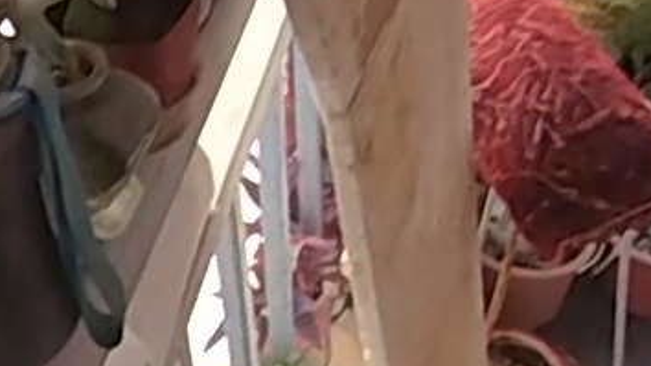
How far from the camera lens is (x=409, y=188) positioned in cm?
82.5

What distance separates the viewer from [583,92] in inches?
42.65

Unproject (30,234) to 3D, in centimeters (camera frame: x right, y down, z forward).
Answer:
(-9.8, 1.7, 37.3)

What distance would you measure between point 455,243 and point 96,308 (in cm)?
62.1

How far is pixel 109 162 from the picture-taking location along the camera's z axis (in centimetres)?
41.3

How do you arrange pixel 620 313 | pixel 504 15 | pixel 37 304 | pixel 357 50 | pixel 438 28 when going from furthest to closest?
pixel 620 313, pixel 504 15, pixel 438 28, pixel 357 50, pixel 37 304

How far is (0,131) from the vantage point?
33.1cm

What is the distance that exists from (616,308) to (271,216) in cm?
91.3

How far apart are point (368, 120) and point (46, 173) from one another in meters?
0.350

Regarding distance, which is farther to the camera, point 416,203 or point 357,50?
point 416,203

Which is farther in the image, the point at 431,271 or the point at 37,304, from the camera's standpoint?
the point at 431,271

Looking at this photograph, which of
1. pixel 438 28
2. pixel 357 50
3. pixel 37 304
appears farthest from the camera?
pixel 438 28

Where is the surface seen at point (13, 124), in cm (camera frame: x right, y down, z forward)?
(-9.2, -1.8, 33.3)

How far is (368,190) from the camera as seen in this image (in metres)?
0.715

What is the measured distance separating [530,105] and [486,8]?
17.4cm

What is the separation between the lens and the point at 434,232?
2.992 ft

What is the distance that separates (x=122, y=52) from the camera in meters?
0.441

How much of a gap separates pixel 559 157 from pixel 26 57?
76.8cm

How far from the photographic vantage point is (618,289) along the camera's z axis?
171.9cm

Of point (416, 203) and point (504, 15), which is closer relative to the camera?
point (416, 203)

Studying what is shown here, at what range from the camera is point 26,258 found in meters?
0.377

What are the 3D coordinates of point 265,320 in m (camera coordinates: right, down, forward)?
(-0.057, 0.132, 1.067)
